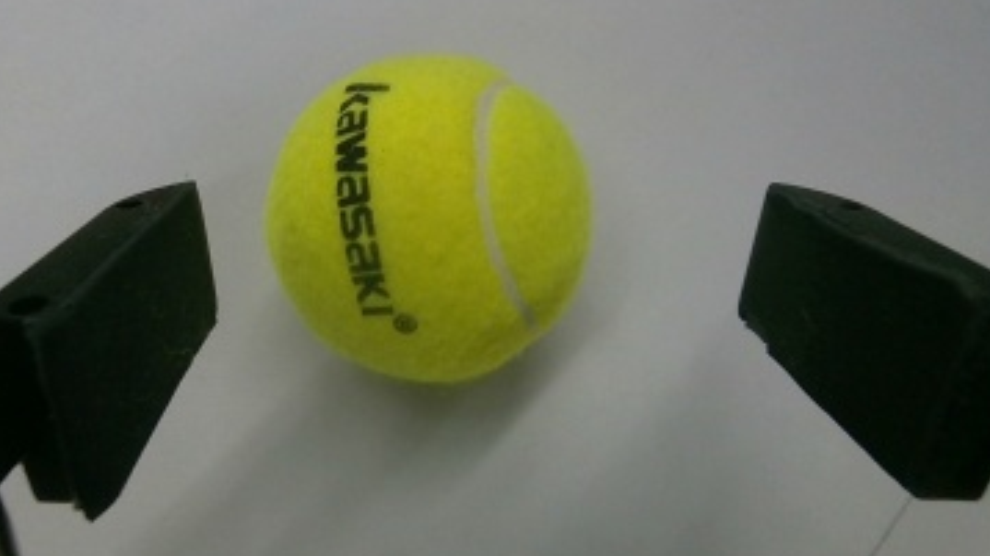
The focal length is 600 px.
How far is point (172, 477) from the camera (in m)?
0.132
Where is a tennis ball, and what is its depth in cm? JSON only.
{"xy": [430, 206], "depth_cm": 9.3}
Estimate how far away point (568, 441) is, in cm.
13.9
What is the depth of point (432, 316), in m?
0.099
